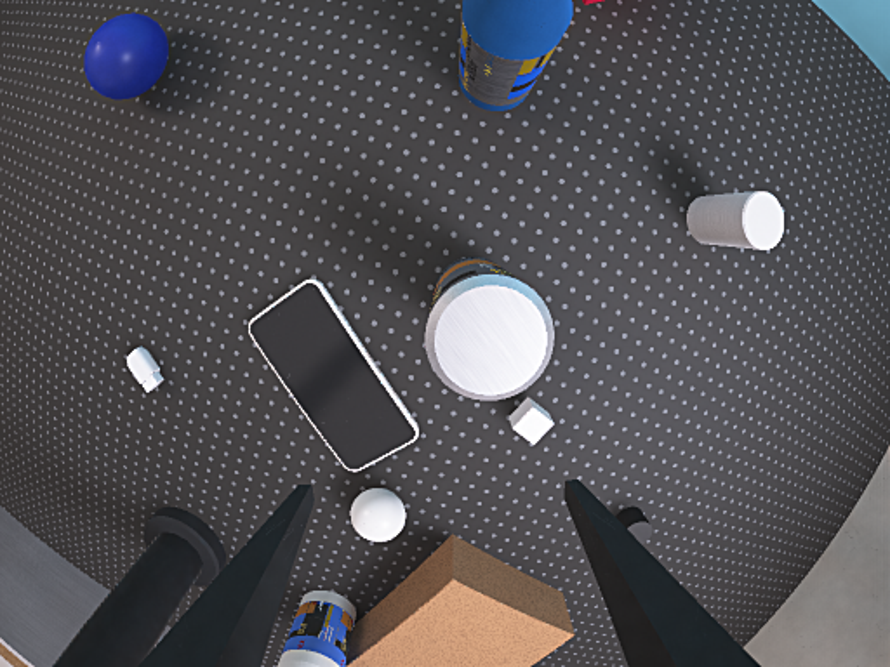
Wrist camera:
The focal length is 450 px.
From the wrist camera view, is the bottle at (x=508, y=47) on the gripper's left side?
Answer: No
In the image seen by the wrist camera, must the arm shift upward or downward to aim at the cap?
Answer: down
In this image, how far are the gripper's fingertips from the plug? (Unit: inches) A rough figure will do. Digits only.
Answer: 12
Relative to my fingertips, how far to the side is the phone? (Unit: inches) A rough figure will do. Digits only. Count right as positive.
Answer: -3
